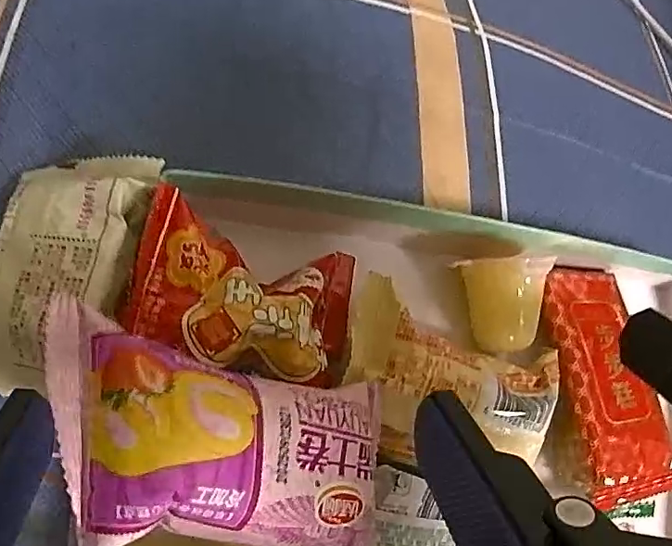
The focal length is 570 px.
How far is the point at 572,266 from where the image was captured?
265 mm

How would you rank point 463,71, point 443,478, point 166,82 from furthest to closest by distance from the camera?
1. point 463,71
2. point 166,82
3. point 443,478

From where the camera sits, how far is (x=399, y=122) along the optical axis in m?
0.26

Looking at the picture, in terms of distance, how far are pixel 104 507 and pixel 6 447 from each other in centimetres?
3.7

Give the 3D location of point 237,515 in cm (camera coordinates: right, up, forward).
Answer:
(-2.1, -5.8, 12.6)

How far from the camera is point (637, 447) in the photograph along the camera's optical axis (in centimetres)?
21.7

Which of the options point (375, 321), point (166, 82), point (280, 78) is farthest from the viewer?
point (280, 78)

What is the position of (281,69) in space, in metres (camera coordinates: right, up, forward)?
(-0.023, 0.093, 0.249)

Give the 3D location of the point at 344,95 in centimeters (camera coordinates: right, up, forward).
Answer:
(0.5, 8.2, 25.7)

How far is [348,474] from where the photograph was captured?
0.14 m

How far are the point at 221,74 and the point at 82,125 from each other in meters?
0.07

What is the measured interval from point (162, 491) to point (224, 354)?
55 millimetres

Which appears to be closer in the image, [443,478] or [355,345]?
[443,478]

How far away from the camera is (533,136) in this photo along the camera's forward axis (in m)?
0.29

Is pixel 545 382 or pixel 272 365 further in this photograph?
pixel 545 382

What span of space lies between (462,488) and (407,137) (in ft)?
0.64

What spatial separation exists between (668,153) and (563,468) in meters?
0.25

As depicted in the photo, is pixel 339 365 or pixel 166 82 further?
pixel 166 82

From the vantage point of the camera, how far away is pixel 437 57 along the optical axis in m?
0.28

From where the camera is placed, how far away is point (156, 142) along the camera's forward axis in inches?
8.57

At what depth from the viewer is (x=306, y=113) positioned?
0.809 feet

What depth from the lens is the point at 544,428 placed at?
200 millimetres

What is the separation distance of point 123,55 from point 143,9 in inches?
1.16
